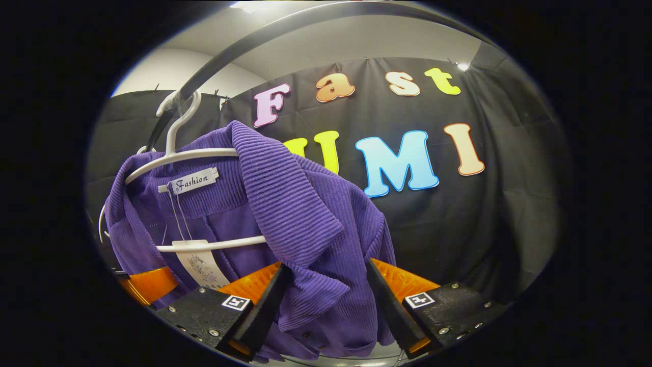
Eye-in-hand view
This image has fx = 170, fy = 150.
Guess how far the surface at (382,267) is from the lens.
About 12.2 cm.
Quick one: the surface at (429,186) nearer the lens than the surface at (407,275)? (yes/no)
No.
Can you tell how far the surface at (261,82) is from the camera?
About 199.2 cm.
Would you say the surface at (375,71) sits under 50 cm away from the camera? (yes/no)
No.
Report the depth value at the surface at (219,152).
About 11.6 cm.
